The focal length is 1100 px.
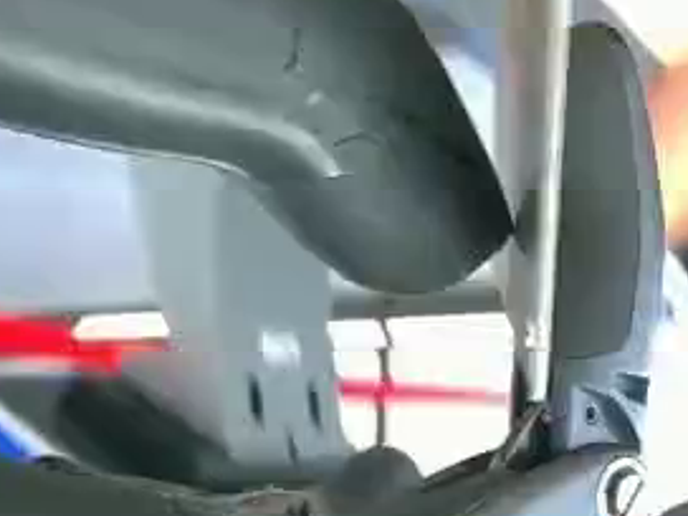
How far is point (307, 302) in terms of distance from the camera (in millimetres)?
1340

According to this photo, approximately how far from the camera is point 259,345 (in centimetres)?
125.5

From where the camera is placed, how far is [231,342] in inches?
48.25

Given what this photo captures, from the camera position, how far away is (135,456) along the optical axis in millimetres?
1185

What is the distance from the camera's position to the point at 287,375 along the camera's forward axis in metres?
1.281

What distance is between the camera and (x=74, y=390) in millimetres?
1263
